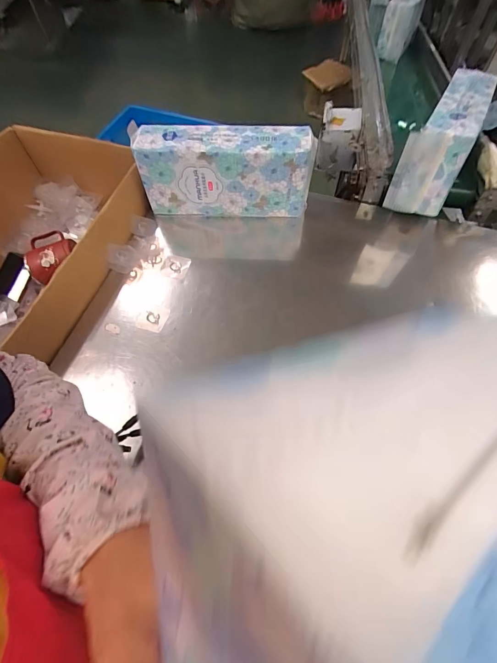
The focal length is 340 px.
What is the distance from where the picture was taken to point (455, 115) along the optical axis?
601mm

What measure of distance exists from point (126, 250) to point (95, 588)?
0.619m

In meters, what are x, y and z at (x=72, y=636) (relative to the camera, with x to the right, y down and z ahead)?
(-0.098, 0.169, 0.189)

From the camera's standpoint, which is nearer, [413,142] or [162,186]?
[413,142]

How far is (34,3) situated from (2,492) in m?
2.357

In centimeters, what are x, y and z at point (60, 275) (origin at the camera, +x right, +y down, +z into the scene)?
(-38.5, -11.5, 69.9)

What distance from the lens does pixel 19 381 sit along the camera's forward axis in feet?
0.940

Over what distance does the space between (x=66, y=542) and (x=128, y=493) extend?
42 mm

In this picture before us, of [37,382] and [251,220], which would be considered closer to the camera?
[37,382]

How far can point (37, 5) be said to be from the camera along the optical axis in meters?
1.665

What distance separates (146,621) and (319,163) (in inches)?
45.53

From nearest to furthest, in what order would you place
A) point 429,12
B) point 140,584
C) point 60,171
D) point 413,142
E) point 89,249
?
point 140,584, point 413,142, point 89,249, point 60,171, point 429,12

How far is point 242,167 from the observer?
665 mm

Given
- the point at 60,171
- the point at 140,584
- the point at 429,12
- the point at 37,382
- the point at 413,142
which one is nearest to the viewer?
the point at 140,584

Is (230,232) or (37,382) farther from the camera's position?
(230,232)

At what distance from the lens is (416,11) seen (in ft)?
3.458

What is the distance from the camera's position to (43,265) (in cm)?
76.2

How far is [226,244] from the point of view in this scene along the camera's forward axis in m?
0.860

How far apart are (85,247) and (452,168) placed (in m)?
0.694

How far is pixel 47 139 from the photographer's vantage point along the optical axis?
0.731 m

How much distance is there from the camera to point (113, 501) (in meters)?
0.219

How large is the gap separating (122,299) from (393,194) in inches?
23.03

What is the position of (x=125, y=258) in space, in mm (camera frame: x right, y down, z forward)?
(-248, -148, 689)
